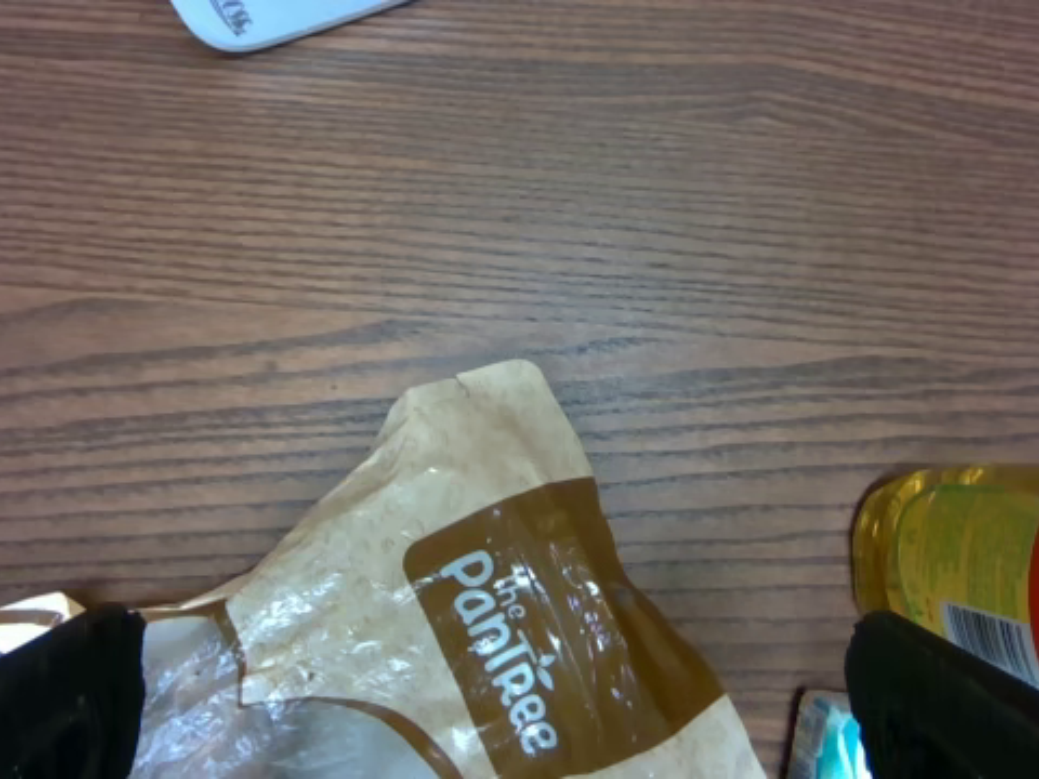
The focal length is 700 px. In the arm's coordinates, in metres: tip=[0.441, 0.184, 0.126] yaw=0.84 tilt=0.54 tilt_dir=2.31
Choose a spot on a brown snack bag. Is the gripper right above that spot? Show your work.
Brown snack bag: at (440, 635)
Going straight down, the gripper lands at: (494, 557)
Error right in the image ≈ -0.013 m
Error up in the image ≈ -0.020 m
Image right, in the arm's axes = (cos(yaw), sin(yaw)) = (cos(0.84), sin(0.84)) = (0.667, 0.745)
Image up, in the arm's axes = (-sin(yaw), cos(yaw)) = (-0.745, 0.667)
Move = error right · image right + error up · image up = -0.013 · (0.667, 0.745) + (-0.020) · (-0.745, 0.667) = (0.006, -0.023) m
Goal = tip + move = (0.441, 0.184) + (0.006, -0.023) = (0.447, 0.161) m
Distance to move = √(0.006² + (-0.023)²) = 0.024 m
Lined up (within 0.02 m)? 0.024 ≥ 0.02, so no
